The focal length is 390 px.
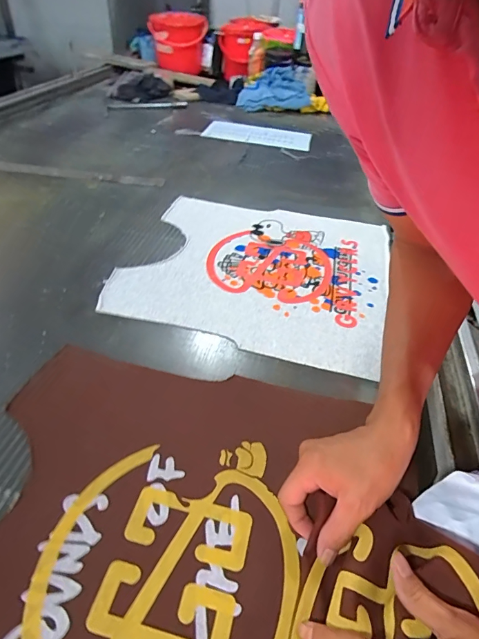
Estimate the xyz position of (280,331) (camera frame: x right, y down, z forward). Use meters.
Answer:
(0.060, 0.018, 0.571)

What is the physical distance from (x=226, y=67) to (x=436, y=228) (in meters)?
1.598

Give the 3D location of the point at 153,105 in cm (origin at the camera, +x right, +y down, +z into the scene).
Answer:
(-29.0, -72.3, 131.1)

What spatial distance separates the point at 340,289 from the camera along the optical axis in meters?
0.651

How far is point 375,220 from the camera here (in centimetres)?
83.6

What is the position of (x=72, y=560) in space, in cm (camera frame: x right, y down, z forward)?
(-14.6, 21.1, 34.1)

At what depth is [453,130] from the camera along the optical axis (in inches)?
8.94

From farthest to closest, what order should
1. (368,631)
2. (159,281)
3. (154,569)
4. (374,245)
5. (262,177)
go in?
(262,177) > (374,245) > (159,281) > (154,569) > (368,631)

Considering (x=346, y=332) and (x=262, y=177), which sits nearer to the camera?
(x=346, y=332)

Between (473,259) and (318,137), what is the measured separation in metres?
1.066

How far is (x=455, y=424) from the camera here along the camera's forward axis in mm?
479

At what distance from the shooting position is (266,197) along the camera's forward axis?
90.4 centimetres

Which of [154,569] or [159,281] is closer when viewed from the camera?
[154,569]

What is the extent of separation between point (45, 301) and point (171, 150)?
63.3 cm

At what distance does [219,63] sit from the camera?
1601 millimetres

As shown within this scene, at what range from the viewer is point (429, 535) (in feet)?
1.157

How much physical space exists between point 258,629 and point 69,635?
0.488ft

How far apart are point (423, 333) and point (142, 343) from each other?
34.8 centimetres

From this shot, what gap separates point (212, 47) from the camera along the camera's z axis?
1.579 m

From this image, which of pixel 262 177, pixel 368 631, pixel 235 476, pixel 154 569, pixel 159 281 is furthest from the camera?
pixel 262 177

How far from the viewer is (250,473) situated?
1.346 feet

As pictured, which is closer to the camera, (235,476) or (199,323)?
(235,476)

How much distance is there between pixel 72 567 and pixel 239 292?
42.0 centimetres
